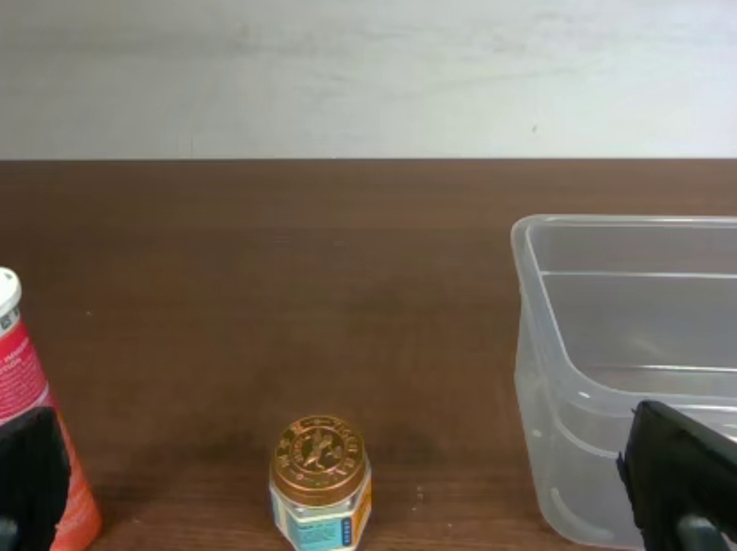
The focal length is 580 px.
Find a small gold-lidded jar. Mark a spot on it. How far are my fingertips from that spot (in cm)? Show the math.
Where the fingertips would meet: pixel (346, 436), depth ≈ 9.5 cm
Small gold-lidded jar: pixel (320, 462), depth ≈ 23.8 cm
Forward = object depth - fingertip depth = 23.8 - 9.5 = 14.3 cm
Right of the fingertips ≈ -1.2 cm
Down from the fingertips ≈ 6.2 cm
Straight-line distance = sqrt(forward^2 + right^2 + down^2) = sqrt(14.3^2 + (-1.2)^2 + 6.2^2) = 15.6 cm
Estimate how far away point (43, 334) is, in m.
0.395
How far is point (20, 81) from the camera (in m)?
0.639
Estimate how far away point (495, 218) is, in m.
0.521
